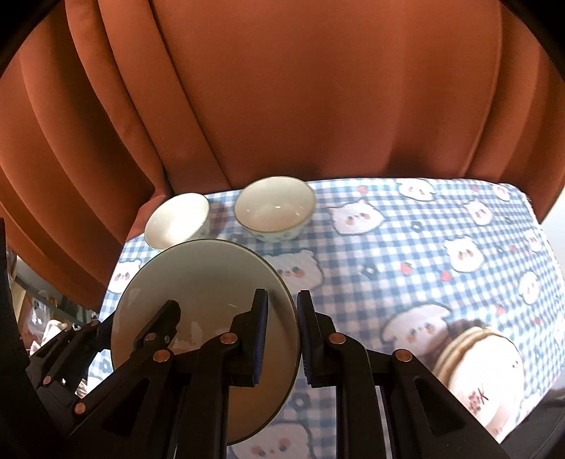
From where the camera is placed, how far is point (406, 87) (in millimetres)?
261

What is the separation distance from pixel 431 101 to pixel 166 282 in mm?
490

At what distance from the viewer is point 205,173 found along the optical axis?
1.364 ft

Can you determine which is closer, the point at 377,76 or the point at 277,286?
the point at 277,286

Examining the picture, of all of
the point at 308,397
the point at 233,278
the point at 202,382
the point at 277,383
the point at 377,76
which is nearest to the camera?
the point at 202,382

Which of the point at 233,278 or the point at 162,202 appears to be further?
the point at 162,202

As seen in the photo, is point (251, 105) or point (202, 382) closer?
point (202, 382)

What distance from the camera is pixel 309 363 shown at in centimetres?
7.0

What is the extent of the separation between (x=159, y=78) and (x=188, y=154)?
16.5 centimetres

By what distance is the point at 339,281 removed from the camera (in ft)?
1.02

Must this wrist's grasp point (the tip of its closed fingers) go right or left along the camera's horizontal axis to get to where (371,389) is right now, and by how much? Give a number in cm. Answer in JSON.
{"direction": "right", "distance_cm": 2.6}

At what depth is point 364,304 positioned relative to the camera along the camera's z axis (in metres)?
0.28

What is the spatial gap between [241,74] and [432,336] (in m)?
0.48

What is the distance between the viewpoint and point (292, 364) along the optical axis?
0.09 meters

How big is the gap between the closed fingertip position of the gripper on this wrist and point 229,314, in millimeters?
41

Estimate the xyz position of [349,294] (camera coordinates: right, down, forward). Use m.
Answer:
(0.099, 0.076, 0.297)

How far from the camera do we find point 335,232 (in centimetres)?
36.8

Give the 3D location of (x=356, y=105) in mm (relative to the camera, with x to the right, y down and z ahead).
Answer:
(133, -238, 308)

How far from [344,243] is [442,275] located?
0.19 m

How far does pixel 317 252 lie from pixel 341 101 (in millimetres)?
264

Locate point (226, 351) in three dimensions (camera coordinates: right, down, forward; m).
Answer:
(-0.019, 0.038, 0.068)

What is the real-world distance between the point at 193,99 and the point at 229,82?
0.07m

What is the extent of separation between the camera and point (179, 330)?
138 millimetres

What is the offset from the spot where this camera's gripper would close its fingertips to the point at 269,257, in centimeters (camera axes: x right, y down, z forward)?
(-1.9, -1.2, 22.4)

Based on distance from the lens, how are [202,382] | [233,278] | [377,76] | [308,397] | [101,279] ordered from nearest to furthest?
[202,382] → [233,278] → [308,397] → [377,76] → [101,279]

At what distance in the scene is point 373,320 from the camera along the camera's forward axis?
269 millimetres

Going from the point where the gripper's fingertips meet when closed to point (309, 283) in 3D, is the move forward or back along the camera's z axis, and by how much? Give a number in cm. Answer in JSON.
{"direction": "forward", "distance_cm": 18.8}
